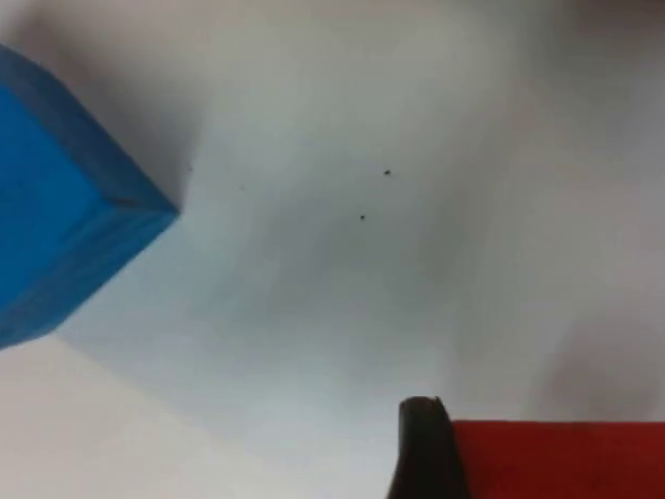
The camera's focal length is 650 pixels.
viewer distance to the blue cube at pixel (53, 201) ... 11.9 cm
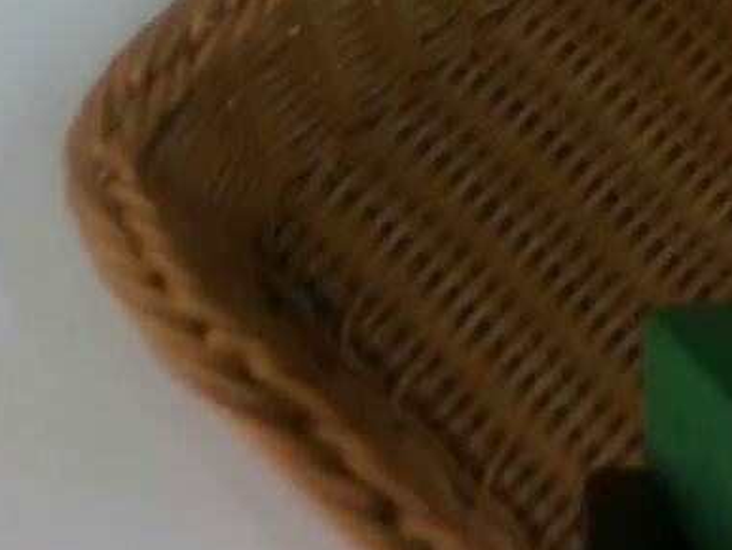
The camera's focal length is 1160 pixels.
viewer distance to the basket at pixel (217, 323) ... 21.2 cm
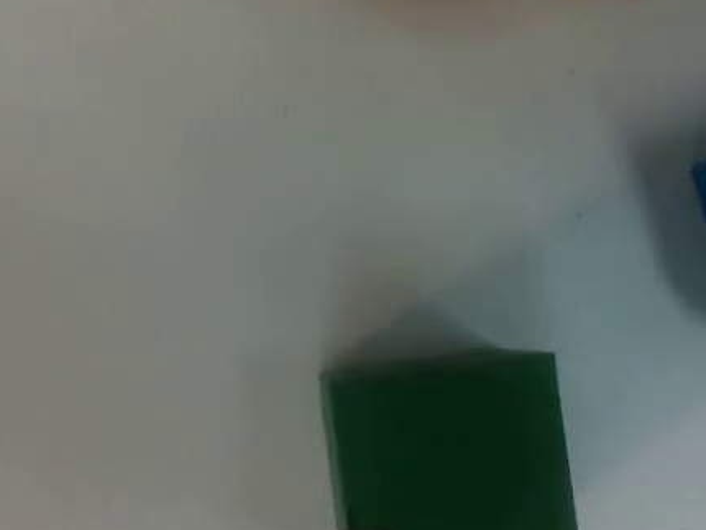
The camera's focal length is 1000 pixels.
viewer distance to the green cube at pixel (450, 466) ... 21.2 cm
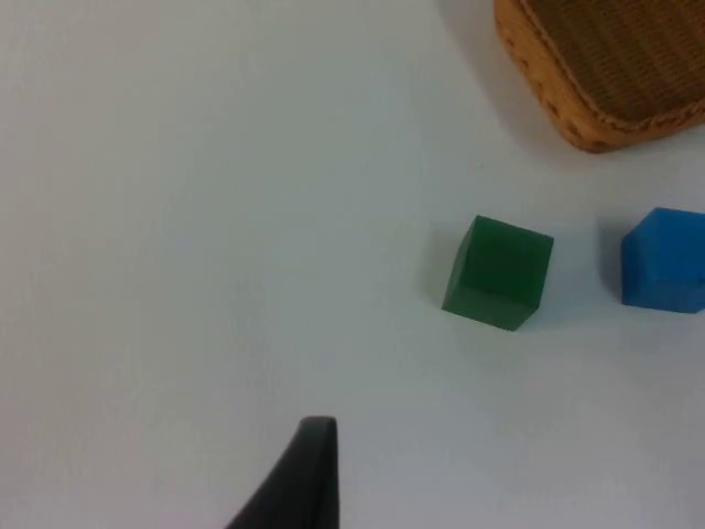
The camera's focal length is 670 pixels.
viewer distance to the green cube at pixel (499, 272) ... 40.0 cm
